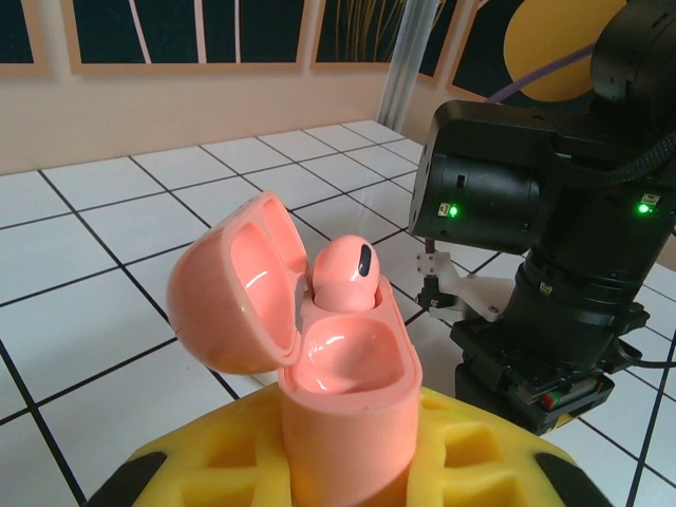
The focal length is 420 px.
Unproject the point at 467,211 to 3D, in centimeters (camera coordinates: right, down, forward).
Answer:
(6.2, -2.1, 19.7)

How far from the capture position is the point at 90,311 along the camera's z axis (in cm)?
32.0

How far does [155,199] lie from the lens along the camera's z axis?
1.517 feet

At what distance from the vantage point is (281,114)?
67.9 centimetres

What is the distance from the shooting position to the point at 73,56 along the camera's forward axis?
43.0 centimetres

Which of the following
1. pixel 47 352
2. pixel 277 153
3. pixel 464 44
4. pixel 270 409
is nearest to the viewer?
pixel 270 409

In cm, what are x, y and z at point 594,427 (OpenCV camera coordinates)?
(20.6, 13.7, 33.0)

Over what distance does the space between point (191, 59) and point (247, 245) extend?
53.9cm

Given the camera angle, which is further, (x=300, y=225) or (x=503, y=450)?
(x=300, y=225)

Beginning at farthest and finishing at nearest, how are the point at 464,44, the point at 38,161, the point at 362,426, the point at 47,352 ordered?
the point at 464,44 → the point at 38,161 → the point at 47,352 → the point at 362,426

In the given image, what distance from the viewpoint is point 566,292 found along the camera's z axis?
0.213 m

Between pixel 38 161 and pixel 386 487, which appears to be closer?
pixel 386 487

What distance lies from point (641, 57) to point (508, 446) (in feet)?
0.589

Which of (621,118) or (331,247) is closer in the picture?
(331,247)

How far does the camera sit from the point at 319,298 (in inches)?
3.34

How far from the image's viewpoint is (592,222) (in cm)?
19.8

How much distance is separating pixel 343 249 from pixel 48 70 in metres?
0.481

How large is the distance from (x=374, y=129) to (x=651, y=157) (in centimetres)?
68.6

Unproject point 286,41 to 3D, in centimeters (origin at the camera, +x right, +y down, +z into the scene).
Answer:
(-7.2, -31.5, 61.2)

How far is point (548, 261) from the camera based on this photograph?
0.219 metres

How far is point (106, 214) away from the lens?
1.380ft

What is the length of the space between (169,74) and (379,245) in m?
0.334

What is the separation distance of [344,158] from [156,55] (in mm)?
299
